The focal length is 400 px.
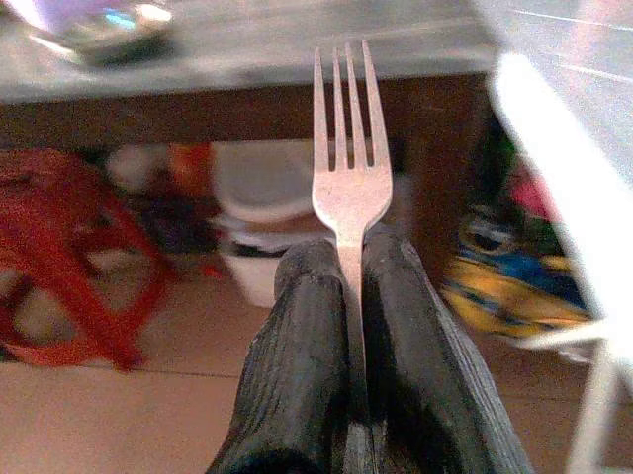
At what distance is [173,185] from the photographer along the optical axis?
38.54 inches

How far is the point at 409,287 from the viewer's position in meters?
0.071

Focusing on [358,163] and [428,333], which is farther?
[358,163]

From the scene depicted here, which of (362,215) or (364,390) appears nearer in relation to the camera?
(364,390)

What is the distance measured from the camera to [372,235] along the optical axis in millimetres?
103

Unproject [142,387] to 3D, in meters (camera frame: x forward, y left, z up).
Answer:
(0.903, 0.389, -0.362)

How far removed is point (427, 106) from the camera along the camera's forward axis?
0.386 m

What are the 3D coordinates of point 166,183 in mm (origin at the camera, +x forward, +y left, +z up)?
(978, 361, 116)

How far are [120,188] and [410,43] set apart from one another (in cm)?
76.2

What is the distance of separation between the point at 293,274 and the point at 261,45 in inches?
15.08

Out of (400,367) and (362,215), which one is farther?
(362,215)

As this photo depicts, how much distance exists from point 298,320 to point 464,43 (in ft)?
1.136

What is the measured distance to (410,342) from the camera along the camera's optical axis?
0.202 ft

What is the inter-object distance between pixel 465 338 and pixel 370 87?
0.113 meters

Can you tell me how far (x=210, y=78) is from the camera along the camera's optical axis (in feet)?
1.275

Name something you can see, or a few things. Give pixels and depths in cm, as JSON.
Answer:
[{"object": "silver fork", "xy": [344, 148], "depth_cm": 12.3}]

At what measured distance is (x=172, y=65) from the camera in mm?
402

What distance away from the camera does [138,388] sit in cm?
90.3
